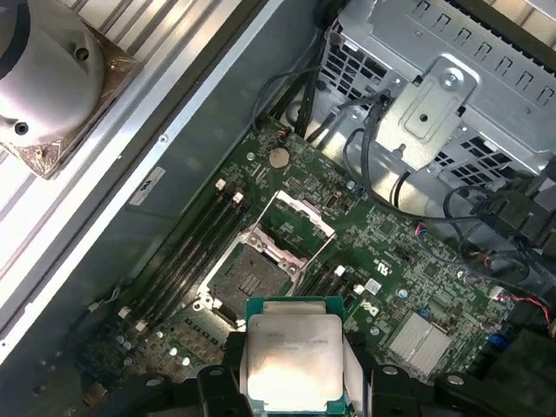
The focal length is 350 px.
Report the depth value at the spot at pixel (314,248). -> approximately 33.1 centimeters
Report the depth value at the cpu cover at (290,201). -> approximately 32.6 centimeters
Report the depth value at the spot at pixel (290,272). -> approximately 32.2 centimeters
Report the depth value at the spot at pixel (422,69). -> approximately 25.8 centimeters
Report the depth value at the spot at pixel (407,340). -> approximately 31.3 centimeters
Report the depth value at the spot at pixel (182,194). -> approximately 29.5 centimeters
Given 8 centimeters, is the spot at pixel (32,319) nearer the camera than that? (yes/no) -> no
